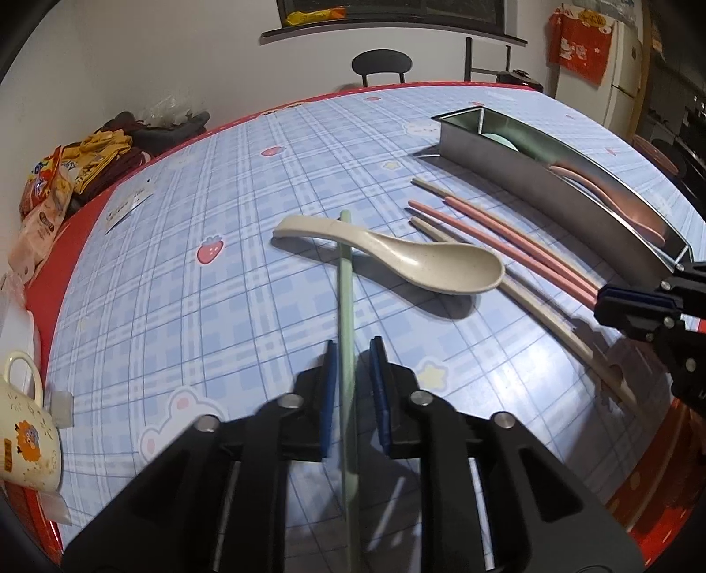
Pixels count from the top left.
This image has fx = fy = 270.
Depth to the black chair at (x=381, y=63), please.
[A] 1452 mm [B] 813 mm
[B]

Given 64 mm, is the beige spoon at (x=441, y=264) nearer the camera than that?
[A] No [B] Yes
[A]

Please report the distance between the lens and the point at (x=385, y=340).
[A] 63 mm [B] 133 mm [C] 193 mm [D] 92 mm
[B]

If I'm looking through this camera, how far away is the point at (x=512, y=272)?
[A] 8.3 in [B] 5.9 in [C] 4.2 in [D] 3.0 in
[B]

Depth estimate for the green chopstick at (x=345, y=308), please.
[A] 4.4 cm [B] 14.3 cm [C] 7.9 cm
[B]

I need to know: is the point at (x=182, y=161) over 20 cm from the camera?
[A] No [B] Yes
[B]

